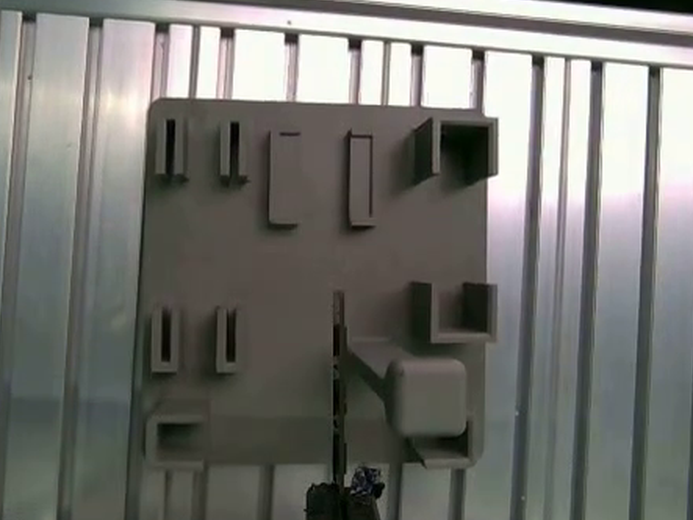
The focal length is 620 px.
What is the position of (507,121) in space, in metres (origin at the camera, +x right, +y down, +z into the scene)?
(0.101, -0.088, 0.397)

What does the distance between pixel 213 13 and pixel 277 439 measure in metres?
0.259

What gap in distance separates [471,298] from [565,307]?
0.073 m

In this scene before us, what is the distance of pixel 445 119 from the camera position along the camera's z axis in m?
0.343

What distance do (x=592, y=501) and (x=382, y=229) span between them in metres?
0.219

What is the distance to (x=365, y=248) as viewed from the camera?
375mm

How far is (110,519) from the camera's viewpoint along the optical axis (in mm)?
358

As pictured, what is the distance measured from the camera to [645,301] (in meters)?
0.410

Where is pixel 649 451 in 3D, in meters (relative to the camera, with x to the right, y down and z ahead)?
(0.193, 0.122, 0.409)

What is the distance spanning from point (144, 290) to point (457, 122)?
0.203 meters

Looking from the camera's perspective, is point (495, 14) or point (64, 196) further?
point (495, 14)

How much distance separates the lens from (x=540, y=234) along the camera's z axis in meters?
0.399

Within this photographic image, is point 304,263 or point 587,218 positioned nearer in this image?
point 304,263

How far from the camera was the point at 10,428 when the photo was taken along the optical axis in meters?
0.349

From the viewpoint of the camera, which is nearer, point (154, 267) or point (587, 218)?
point (154, 267)

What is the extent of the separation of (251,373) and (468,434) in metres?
0.128

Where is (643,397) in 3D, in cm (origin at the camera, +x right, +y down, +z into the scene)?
(18.9, 8.7, 40.9)

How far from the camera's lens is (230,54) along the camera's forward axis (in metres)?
0.371

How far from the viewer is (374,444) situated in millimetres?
377

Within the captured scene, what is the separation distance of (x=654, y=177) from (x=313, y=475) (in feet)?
0.944

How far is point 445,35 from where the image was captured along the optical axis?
15.36 inches
